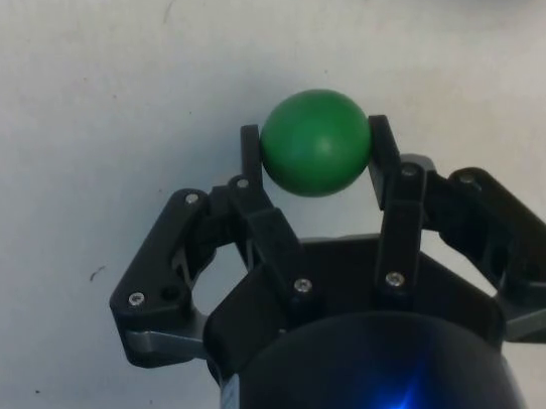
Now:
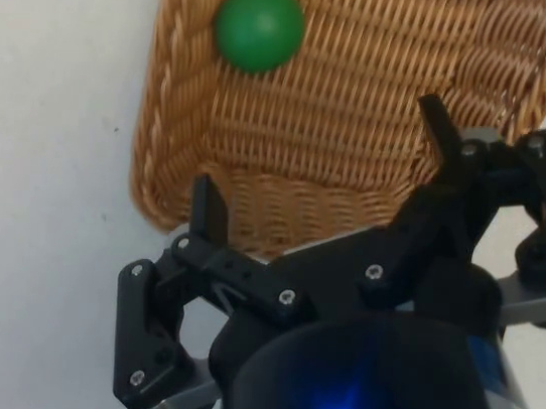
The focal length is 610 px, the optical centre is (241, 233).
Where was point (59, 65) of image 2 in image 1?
out of view
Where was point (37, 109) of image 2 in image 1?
out of view
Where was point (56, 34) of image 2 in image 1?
out of view
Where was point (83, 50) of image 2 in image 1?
out of view
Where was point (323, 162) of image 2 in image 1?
out of view
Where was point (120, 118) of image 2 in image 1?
out of view
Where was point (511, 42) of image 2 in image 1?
out of view
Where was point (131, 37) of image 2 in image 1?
out of view
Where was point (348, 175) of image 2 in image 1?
out of view
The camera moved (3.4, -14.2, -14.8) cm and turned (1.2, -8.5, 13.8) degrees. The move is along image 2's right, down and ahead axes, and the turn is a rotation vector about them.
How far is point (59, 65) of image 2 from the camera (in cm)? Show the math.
In image 1: out of view, so can't triangulate
Depth by eye ≈ 34.9 cm
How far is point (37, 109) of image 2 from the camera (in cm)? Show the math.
In image 1: out of view, so can't triangulate
Depth by eye ≈ 36.5 cm
